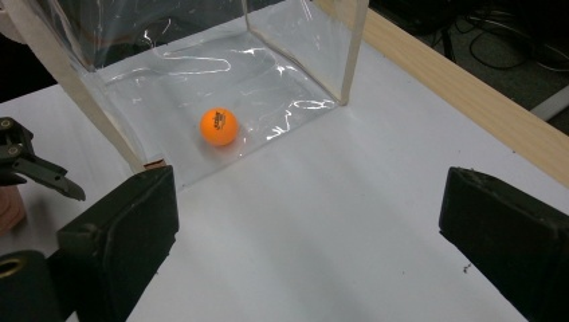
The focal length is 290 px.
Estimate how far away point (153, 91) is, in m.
0.372
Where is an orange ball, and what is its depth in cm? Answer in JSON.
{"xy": [218, 124], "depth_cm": 29.8}
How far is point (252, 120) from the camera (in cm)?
34.7
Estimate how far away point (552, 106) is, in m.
1.157
